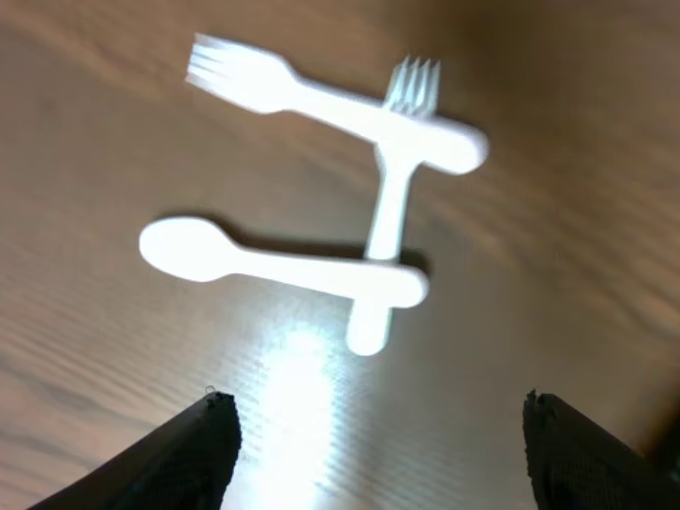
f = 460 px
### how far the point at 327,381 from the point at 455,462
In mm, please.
About 94mm, straight-line.

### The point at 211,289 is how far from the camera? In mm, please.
Roughly 275mm from the viewpoint.

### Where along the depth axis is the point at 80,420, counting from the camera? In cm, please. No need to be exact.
I'd say 30cm.

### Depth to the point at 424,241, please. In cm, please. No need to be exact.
Maybe 26cm.

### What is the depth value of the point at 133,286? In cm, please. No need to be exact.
Around 28cm.

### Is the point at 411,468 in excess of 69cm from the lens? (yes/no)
no

